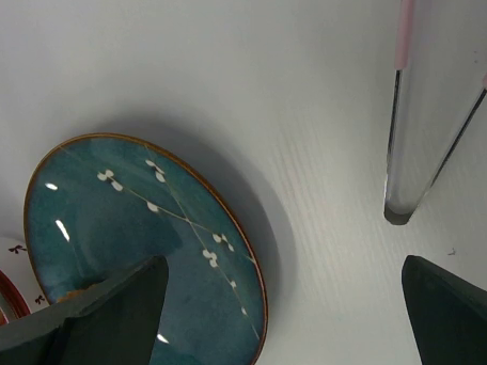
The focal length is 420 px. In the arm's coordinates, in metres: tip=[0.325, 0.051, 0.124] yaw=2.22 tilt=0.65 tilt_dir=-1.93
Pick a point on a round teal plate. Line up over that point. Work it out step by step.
Round teal plate: pixel (111, 200)
Going straight down, the gripper lands at: (357, 185)
Error right in the image ≈ -0.181 m
Error up in the image ≈ -0.026 m
Image right, in the arm's axes = (cos(yaw), sin(yaw)) = (cos(2.22), sin(2.22)) = (-0.605, 0.797)
Image up, in the arm's axes = (-sin(yaw), cos(yaw)) = (-0.797, -0.605)
Move = error right × image right + error up × image up = -0.181 × (-0.605, 0.797) + (-0.026) × (-0.797, -0.605) = (0.130, -0.129) m
Target = tip + move = (0.325, 0.051) + (0.130, -0.129) = (0.455, -0.078) m
Distance to move = √(0.130² + (-0.129)²) = 0.183 m
Lined up already (within 0.02 m)? 0.183 ≥ 0.02, so no
